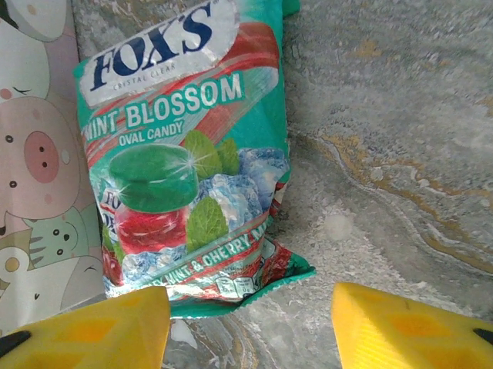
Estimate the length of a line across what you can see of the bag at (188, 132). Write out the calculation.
Physical span ~ 13.1 cm
Edges: (175, 17), (210, 314)
Span in pixels = sqrt((210 - 175)**2 + (314 - 17)**2) = 299 px
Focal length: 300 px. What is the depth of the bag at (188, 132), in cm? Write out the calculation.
Distance = focal length * physical span / span in pixels = 300 * 13.1 / 299 = 13.1 cm
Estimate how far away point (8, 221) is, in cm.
15.6
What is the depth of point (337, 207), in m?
0.132
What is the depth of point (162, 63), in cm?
13.0
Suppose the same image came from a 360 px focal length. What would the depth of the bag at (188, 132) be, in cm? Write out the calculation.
Distance = focal length * physical span / span in pixels = 360 * 13.1 / 299 = 15.8 cm
